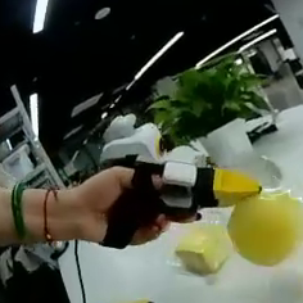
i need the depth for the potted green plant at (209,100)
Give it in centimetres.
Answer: 78.0cm
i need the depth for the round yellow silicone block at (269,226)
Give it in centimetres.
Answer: 22.5cm
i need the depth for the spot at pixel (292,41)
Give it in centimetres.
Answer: 479.1cm
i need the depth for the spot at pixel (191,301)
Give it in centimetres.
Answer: 35.2cm
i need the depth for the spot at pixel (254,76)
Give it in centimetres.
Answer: 77.2cm
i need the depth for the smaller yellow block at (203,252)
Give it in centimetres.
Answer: 38.2cm
